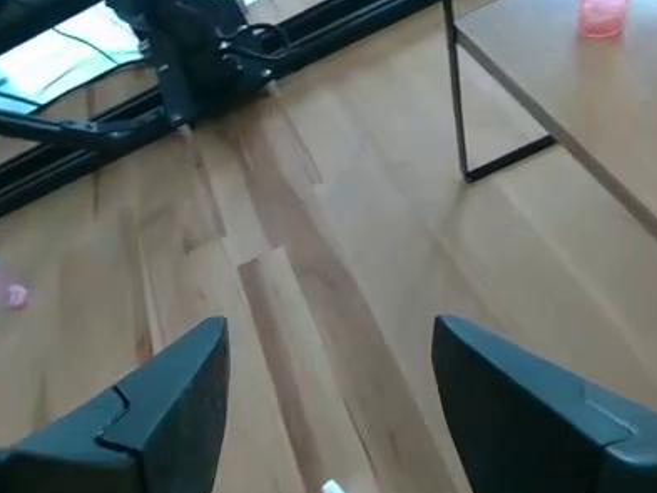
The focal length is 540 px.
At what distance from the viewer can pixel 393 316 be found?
0.397 meters

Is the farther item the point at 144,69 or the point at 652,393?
the point at 144,69

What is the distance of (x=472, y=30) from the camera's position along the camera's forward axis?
1.062 ft

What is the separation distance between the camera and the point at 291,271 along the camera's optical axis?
0.444 m

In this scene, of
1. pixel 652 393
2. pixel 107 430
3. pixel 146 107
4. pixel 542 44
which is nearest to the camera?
pixel 107 430

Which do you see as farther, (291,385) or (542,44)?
(291,385)

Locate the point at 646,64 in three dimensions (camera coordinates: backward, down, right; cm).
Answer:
(-27.4, -8.9, 15.4)

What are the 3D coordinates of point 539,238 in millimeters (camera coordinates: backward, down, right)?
(-404, -6, 152)

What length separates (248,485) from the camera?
353mm

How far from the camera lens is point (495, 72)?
1.015 ft

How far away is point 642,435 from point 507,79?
10.53 inches

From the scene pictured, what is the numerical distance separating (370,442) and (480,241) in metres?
0.168

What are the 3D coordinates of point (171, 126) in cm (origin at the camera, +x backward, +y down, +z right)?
(-57.5, -13.0, -17.0)

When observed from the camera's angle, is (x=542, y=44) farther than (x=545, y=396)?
Yes

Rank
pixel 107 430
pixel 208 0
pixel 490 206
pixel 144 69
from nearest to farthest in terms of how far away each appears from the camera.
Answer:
pixel 107 430, pixel 490 206, pixel 208 0, pixel 144 69

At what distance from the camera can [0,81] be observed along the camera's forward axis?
0.774 metres

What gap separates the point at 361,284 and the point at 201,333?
1.076 feet

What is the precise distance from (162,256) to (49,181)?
0.205m

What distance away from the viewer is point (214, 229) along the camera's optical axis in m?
0.493

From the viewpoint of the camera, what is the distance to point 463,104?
499 millimetres

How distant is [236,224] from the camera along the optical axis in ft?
1.605

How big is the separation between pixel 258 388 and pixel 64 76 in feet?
1.901

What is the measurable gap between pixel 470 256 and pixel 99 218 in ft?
1.212
